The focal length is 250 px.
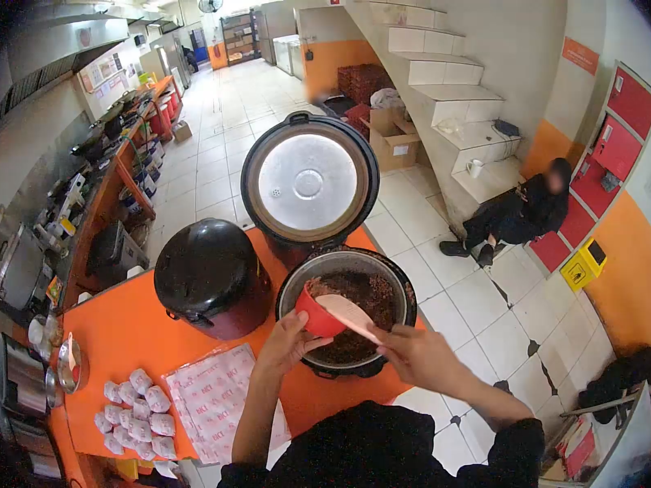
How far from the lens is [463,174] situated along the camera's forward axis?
155.7cm

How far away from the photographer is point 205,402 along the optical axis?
506 millimetres

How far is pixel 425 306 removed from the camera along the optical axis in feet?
4.820

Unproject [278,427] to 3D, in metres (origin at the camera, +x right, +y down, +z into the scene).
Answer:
(-0.113, 0.431, 0.464)

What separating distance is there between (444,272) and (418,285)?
0.718 ft

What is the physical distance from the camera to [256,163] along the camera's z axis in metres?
0.430

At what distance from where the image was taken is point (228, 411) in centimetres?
49.9

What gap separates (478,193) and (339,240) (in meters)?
1.511

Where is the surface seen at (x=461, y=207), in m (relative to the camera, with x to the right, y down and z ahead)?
(0.985, -0.263, 1.608)

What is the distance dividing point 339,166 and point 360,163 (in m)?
0.041

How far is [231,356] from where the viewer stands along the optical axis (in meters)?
0.591

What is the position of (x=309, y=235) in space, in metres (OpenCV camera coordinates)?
(-0.033, -0.018, 0.520)

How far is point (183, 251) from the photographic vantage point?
515mm

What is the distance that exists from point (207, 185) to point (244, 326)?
2.295 metres

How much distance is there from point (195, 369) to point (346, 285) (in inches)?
18.86

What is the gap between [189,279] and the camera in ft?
1.598

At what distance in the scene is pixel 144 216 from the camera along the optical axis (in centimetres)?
192.6
